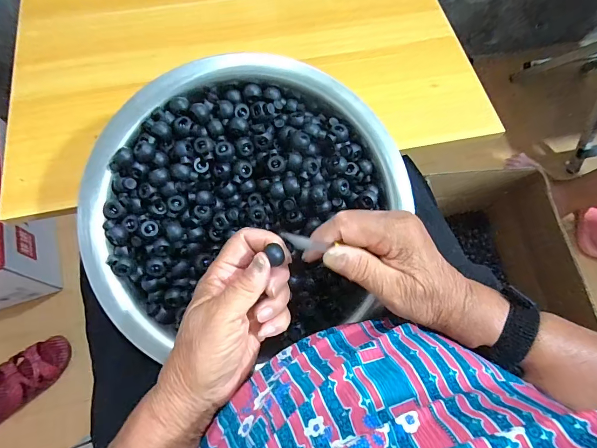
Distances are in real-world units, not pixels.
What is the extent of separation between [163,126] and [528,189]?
0.66 meters

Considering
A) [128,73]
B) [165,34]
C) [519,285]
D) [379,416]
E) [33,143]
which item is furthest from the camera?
[519,285]

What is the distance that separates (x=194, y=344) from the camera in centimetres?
23.1

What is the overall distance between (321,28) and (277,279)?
538 millimetres

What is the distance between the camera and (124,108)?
31.6cm

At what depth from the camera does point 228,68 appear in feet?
1.08

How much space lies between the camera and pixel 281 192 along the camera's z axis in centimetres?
32.5

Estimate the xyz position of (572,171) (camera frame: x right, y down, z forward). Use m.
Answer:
(0.758, -0.144, 0.983)

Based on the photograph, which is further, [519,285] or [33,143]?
[519,285]

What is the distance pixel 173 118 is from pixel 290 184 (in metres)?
0.12

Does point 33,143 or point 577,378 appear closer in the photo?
point 577,378

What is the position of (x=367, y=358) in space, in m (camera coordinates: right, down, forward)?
(0.046, 0.091, 0.240)

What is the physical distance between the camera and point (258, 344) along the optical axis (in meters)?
0.29

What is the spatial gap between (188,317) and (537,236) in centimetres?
67.7

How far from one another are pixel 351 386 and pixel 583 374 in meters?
0.16

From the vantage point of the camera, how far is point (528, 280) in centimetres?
71.4

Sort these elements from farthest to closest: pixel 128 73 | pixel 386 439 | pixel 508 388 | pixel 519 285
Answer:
pixel 519 285 > pixel 128 73 > pixel 508 388 > pixel 386 439

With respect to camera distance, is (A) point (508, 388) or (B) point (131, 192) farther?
(B) point (131, 192)

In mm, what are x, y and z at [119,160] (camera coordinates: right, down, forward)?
(-154, -55, 305)

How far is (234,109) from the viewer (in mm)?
324

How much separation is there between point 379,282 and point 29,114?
0.45 m

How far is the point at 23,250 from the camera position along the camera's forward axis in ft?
2.49

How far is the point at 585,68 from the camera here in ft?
3.43
